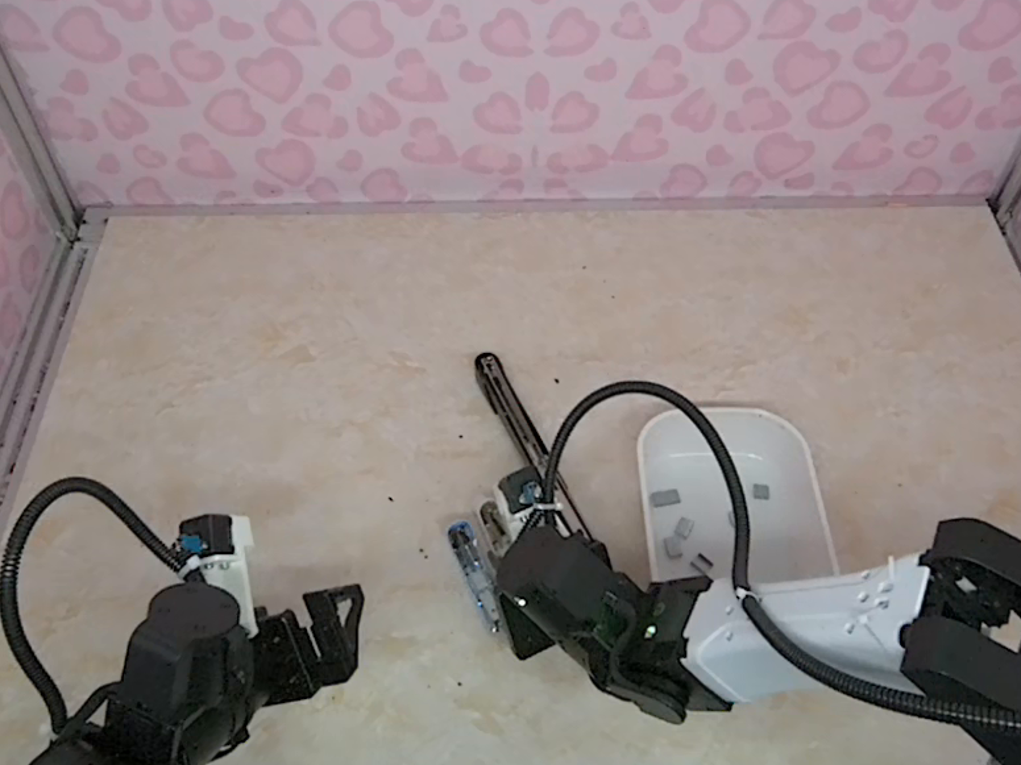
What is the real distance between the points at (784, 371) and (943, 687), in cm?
63.0
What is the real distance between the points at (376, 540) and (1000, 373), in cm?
69.2
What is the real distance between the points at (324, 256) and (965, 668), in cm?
87.6
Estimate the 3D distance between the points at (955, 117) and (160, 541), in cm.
100.1
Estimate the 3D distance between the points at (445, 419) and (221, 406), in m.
0.241
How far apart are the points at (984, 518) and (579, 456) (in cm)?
39.8
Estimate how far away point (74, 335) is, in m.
1.127
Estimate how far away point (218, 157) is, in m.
1.213
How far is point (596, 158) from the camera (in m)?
1.217
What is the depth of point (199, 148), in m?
1.198
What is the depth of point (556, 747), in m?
0.830
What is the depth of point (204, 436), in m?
1.030
